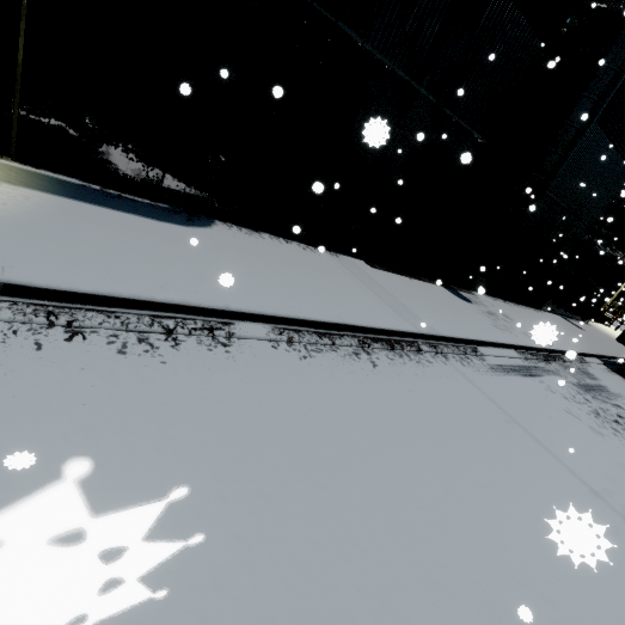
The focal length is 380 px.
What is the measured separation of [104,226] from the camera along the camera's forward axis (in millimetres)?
6674

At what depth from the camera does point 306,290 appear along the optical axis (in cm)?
804

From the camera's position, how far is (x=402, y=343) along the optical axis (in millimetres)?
8246

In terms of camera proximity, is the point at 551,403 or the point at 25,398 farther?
the point at 551,403

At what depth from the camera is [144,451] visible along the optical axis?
11.3 ft

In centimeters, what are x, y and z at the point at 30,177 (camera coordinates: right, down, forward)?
(-491, -233, 718)

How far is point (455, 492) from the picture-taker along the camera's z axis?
15.2ft

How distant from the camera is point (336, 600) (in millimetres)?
2898

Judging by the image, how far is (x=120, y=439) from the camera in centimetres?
346

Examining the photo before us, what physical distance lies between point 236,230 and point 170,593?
323 inches

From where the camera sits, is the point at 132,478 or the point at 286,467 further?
the point at 286,467

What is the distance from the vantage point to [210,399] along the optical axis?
4.39 meters

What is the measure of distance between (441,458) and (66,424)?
14.7ft

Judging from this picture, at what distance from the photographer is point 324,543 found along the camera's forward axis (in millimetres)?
3294

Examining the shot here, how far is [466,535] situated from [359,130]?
9.86 meters

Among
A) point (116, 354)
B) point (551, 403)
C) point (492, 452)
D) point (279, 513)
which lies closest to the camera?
point (279, 513)

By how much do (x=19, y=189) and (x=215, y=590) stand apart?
6.84 metres

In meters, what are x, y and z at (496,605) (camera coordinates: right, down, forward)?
(1.79, 2.84, 3.42)

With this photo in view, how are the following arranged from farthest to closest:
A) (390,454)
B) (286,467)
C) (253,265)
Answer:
(253,265)
(390,454)
(286,467)

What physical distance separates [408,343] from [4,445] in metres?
7.03

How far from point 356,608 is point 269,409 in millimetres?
2275

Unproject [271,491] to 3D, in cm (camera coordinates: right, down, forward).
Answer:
(-38, 173, 359)
